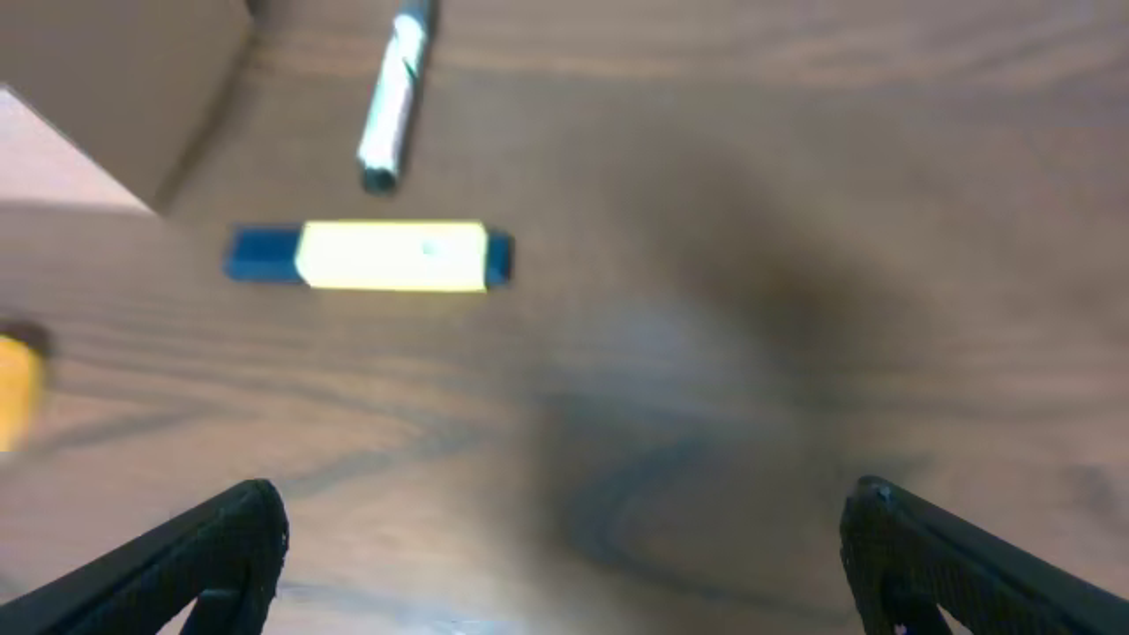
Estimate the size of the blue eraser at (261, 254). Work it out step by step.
Actual size: about 3.0 cm
Endpoints: (228, 254), (297, 254)
Size in pixels = 297 - 228 = 69 px
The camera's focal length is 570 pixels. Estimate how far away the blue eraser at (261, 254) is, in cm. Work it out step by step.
Depth = focal length * actual size / size in pixels = 570 * 3.0 / 69 = 24.8 cm
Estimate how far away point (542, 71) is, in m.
0.291
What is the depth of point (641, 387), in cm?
21.8
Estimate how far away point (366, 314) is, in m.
0.238
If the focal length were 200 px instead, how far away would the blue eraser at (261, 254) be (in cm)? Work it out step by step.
Depth = focal length * actual size / size in pixels = 200 * 3.0 / 69 = 8.7 cm
